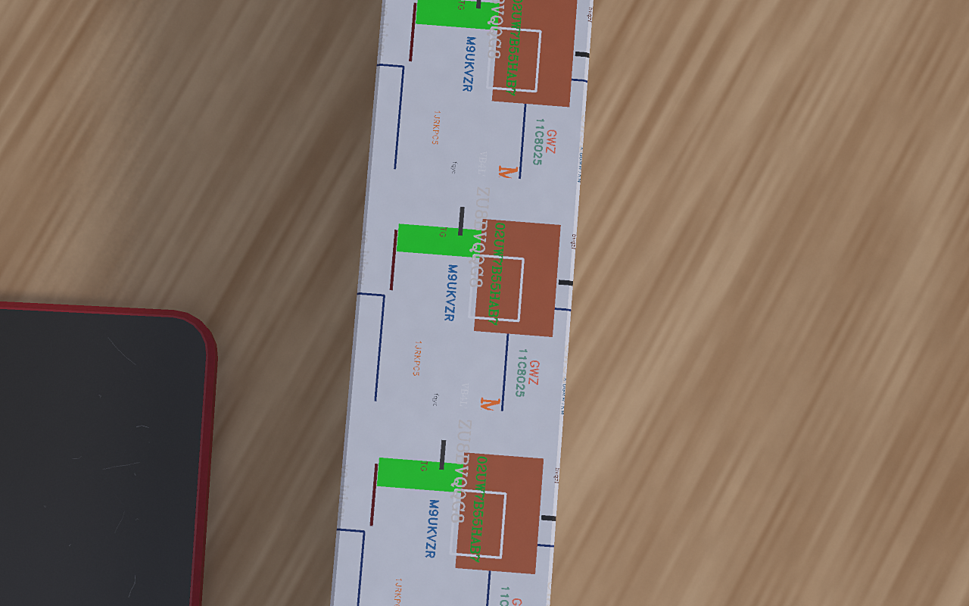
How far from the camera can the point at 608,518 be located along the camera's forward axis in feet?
1.54

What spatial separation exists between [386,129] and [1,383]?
0.11 meters

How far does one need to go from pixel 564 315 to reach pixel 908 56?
4.70 inches

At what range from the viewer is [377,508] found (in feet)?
1.40

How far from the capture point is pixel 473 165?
1.434 feet

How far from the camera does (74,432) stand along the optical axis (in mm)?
463

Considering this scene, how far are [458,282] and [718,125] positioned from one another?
8.9cm

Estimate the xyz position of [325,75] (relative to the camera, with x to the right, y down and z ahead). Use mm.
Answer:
(-39, -56, 484)

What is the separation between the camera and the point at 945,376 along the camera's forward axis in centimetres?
47.5

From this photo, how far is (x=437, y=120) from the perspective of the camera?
438mm

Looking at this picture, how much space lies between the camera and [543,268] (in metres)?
0.43

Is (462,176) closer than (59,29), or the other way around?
(462,176)

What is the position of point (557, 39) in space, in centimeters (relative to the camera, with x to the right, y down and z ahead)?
(1.6, -5.9, 44.1)

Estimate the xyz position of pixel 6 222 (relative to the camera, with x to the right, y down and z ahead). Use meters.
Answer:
(-0.116, -0.020, 0.478)

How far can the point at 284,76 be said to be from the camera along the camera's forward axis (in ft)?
1.59

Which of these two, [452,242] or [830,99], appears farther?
[830,99]

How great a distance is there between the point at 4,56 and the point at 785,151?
0.630ft

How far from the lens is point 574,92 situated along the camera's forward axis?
0.44m

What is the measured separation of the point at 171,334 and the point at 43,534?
0.06 meters

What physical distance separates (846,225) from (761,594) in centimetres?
9.1

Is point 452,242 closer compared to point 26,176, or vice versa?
point 452,242
